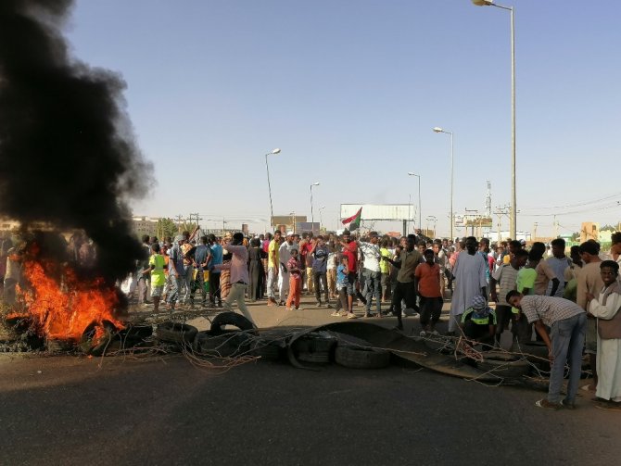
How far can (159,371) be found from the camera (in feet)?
20.7

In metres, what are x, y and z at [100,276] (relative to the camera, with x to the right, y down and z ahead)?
(-3.13, 0.65, 7.73)

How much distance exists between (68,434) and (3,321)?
354cm

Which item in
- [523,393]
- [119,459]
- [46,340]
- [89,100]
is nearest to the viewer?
[119,459]

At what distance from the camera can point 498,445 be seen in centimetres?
410

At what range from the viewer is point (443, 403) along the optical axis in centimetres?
520

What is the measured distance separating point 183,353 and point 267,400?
87.1 inches

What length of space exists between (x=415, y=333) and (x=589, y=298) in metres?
4.22

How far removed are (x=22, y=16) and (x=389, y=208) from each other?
63.8 metres

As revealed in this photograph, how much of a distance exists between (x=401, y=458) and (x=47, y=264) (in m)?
6.01

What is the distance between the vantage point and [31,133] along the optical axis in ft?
25.6

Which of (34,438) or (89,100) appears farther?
(89,100)

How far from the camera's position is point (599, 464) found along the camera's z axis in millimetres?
3760

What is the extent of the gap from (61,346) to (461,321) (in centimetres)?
583

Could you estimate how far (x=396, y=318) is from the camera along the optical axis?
11516 mm

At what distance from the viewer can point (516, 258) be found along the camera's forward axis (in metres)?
8.29

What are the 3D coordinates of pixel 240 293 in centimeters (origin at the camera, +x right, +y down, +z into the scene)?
(-122, 105, 904)

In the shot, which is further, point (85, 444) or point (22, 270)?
point (22, 270)

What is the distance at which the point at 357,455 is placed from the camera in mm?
3842

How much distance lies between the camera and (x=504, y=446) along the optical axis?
161 inches

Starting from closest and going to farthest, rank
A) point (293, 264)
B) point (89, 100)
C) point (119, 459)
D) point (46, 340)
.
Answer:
point (119, 459)
point (46, 340)
point (89, 100)
point (293, 264)

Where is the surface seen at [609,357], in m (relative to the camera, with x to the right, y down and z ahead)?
(3.06, 1.27, 5.32)

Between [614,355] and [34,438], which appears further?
[614,355]
